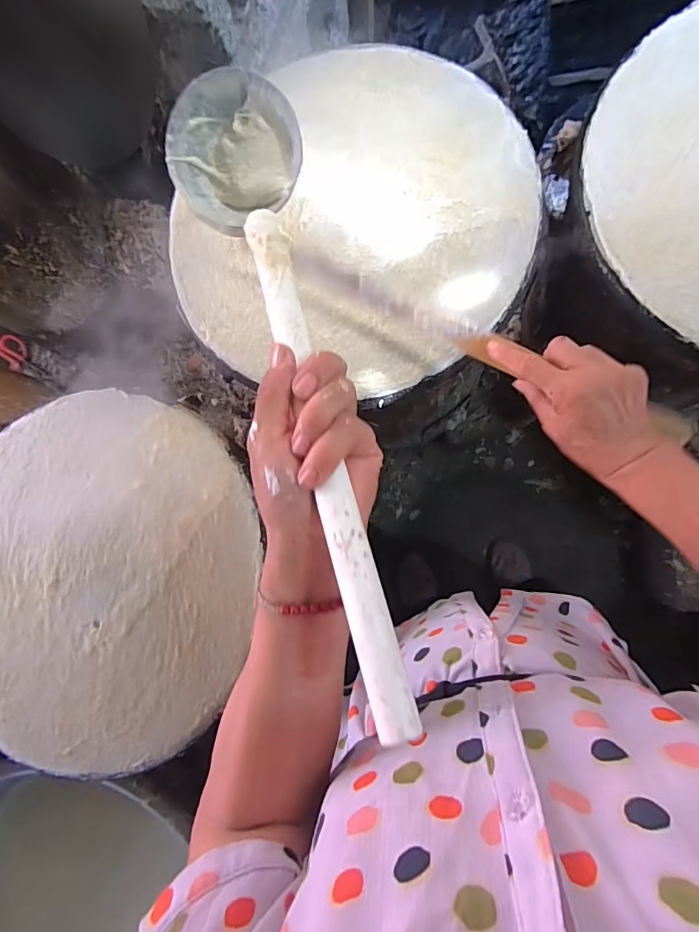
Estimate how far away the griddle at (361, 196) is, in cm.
46.5
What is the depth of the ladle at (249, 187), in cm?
26.0
